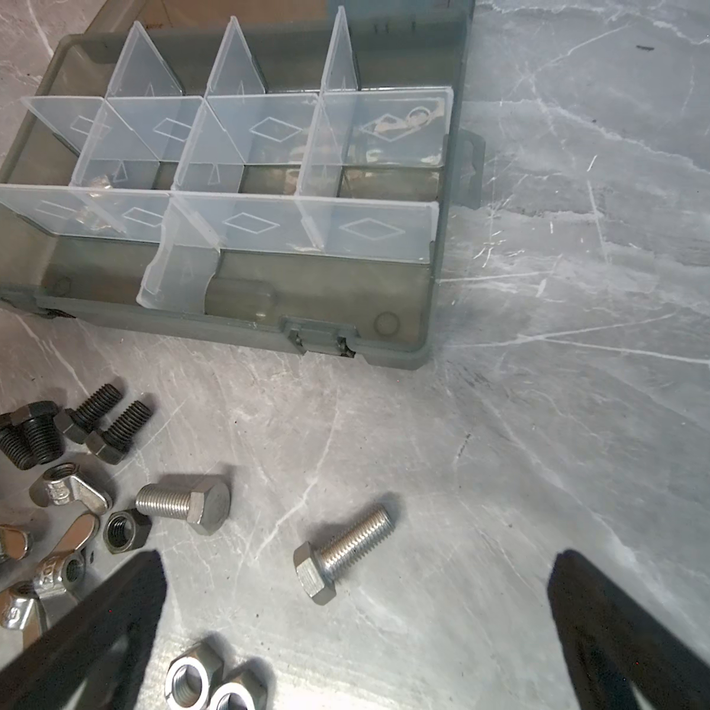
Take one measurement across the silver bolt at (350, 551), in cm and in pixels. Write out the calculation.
True span ≈ 5.0 cm
Edge pixels: (300, 582), (393, 526)
Span in the image = √((393 - 300)² + (582 - 526)²) = 109 px
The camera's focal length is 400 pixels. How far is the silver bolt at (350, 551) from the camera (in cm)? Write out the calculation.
Depth = focal length · true span / span in the image = 400 · 5.0 / 109 = 18.3 cm
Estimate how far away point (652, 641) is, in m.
0.065
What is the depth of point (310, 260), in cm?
25.7
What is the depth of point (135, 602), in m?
0.084
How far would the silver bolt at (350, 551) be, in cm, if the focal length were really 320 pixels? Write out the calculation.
Depth = focal length · true span / span in the image = 320 · 5.0 / 109 = 14.7 cm
